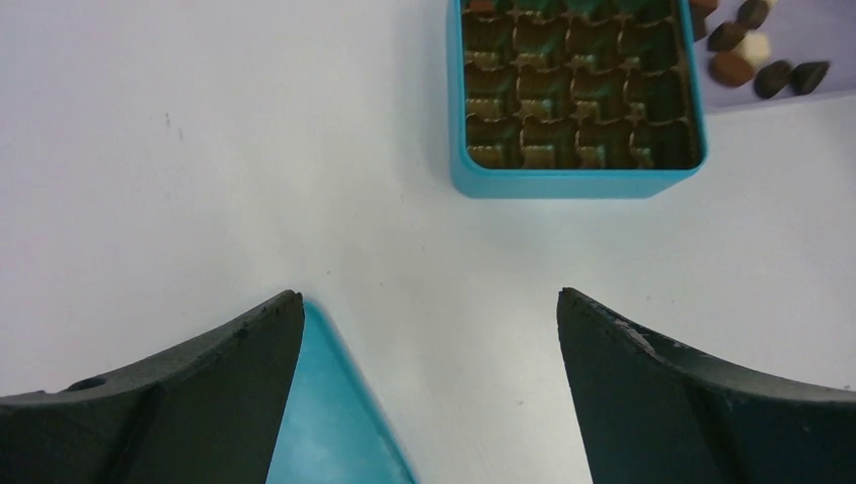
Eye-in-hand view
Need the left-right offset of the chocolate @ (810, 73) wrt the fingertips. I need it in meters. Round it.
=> Approximately 0.33 m right.
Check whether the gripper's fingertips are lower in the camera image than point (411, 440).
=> No.
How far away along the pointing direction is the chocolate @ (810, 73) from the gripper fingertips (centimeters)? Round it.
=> Around 27 cm forward.
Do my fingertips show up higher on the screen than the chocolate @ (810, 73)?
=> No.
